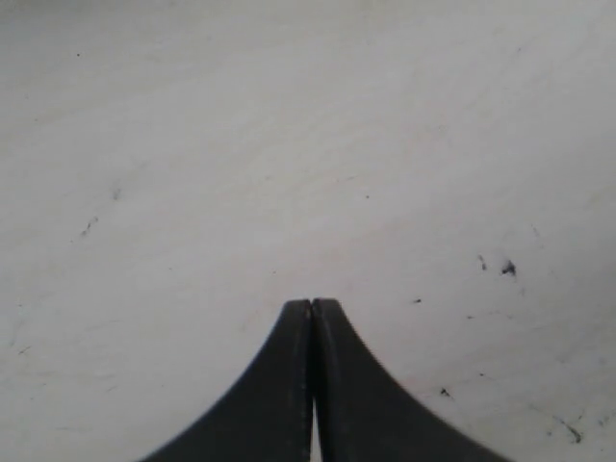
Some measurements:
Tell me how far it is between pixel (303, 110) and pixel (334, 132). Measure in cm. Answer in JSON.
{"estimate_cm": 2.2}
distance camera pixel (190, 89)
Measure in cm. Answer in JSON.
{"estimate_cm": 27.6}
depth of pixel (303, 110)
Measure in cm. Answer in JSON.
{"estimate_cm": 27.1}
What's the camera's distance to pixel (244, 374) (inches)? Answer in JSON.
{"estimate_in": 3.2}
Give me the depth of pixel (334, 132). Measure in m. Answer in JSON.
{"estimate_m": 0.268}
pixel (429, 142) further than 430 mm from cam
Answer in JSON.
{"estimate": false}
